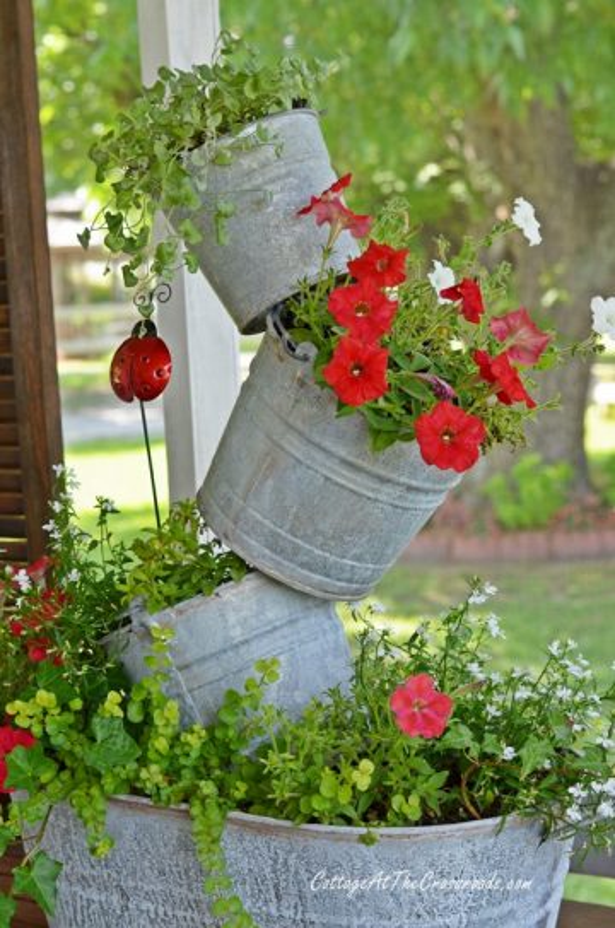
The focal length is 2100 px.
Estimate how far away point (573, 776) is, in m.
2.249
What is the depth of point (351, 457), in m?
2.255
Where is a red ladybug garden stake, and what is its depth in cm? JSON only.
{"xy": [142, 378], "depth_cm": 248.4}
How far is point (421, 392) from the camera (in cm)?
223.3
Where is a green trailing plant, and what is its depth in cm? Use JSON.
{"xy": [168, 149], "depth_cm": 231.8}
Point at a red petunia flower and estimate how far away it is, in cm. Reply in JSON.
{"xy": [450, 436], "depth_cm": 216.2}
